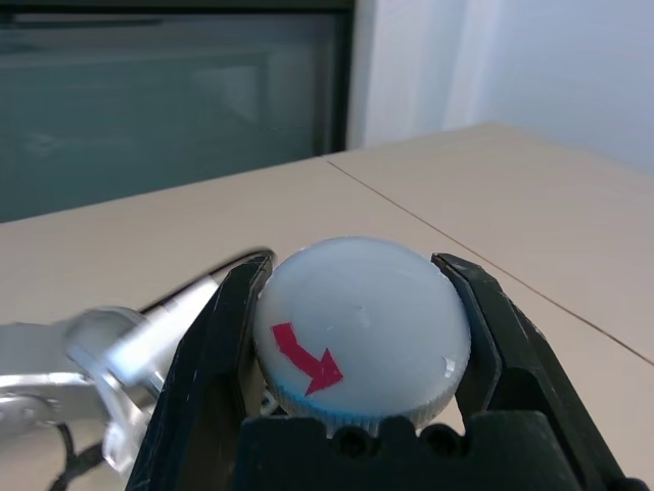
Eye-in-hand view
Depth reading at the spot at (390, 331)? No need to be exact. Tell me briefly.
Approximately 0.09m.
Could you work out the distance between the spot at (390, 331) and the spot at (504, 414)? No need to be exact. Tell me briefly.
Around 0.03m.
Could you estimate how far the spot at (405, 318) is from the camera? No need to be exact. Tell me briefly.
I'd say 0.09m.
distance from the spot at (276, 302) to the spot at (405, 318)? No need to be exact. Tell me briefly.
Close to 0.03m.
What depth would a depth sensor at the camera report for the spot at (276, 302)? No need to be exact. Tell me briefly.
Approximately 0.10m.
Is it the spot at (468, 405) or the spot at (504, 414) that's farther from the camera? Tell me briefly.
The farther one is the spot at (468, 405).
